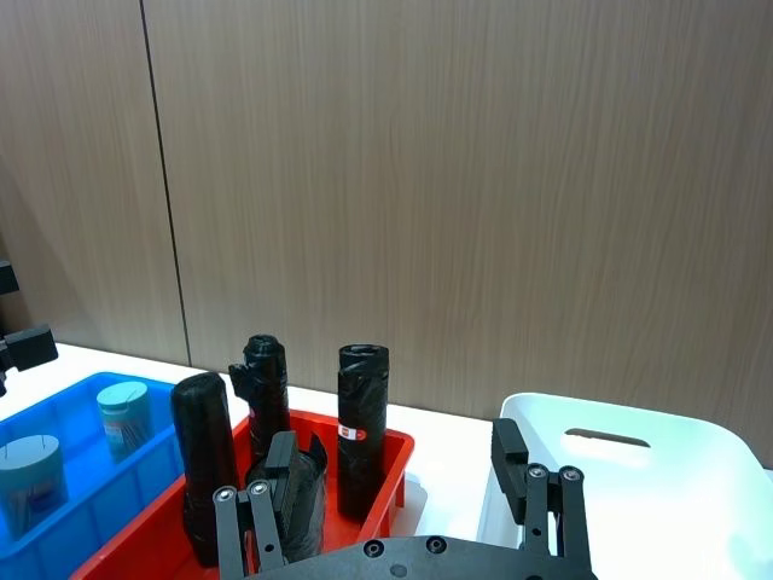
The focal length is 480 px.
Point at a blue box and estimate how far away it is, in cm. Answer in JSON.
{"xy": [109, 492], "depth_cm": 39.7}
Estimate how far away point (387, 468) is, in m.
0.459
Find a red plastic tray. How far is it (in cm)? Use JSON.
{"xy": [151, 549], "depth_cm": 36.2}
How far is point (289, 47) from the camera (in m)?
0.552
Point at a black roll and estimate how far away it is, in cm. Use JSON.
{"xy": [364, 373], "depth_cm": 41.0}
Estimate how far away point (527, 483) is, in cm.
13.5
